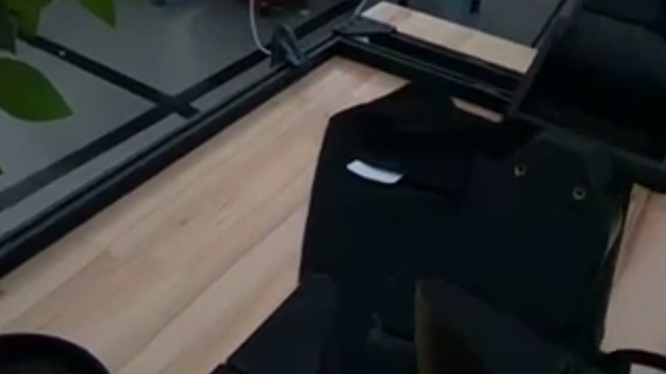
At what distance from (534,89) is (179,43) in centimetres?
257.7

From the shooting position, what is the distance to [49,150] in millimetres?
2059

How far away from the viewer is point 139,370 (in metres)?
0.456

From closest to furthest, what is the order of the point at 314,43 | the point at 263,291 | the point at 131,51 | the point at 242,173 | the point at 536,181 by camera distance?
the point at 536,181
the point at 263,291
the point at 242,173
the point at 314,43
the point at 131,51

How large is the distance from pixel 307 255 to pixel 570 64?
29.3 centimetres

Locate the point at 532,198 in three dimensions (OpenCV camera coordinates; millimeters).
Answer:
(77, 5, 266)

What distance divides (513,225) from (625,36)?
0.115m

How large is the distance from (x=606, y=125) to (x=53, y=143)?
2.040 metres

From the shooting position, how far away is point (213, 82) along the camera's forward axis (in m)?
2.510

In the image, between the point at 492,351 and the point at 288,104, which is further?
the point at 288,104

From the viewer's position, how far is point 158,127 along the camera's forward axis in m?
2.245

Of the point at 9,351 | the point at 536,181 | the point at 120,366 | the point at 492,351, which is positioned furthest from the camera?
the point at 120,366

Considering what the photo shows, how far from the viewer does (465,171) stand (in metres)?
0.642

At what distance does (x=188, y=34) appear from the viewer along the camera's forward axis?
9.197 feet

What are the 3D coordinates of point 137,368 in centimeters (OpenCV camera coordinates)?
(-13.3, 12.4, 45.7)

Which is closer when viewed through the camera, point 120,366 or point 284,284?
point 120,366

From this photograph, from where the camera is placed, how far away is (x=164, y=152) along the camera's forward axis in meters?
0.635

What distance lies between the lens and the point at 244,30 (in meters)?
2.887

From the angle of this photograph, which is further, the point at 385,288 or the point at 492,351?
the point at 385,288

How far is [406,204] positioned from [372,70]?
26.1 centimetres

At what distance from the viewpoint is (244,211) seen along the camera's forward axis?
1.961 ft

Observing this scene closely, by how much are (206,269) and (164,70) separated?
84.86 inches

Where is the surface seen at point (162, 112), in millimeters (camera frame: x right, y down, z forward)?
(-583, -254, 2314)
